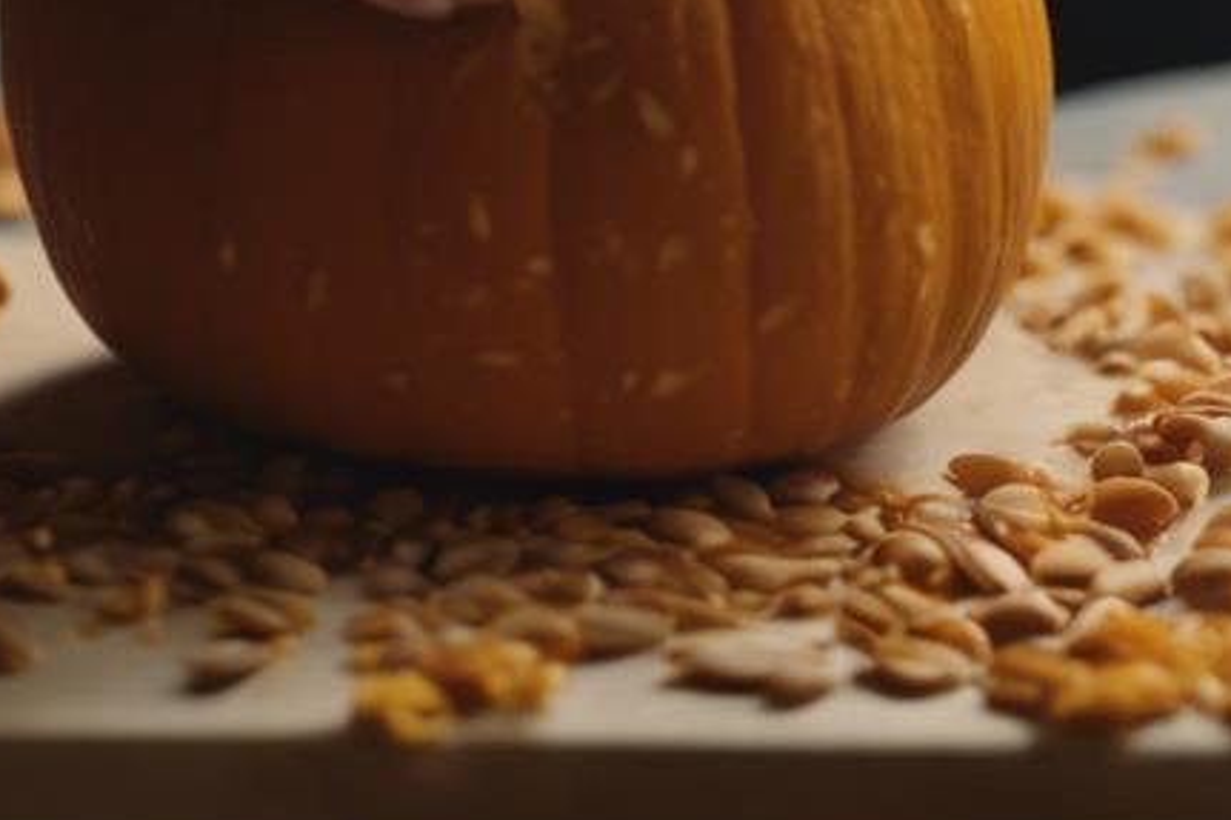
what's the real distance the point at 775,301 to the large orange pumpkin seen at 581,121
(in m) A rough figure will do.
0.06
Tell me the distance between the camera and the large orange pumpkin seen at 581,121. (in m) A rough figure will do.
1.04
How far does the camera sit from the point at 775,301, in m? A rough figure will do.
1.05
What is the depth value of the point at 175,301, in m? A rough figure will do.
1.07
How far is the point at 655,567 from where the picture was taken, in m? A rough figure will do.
1.03
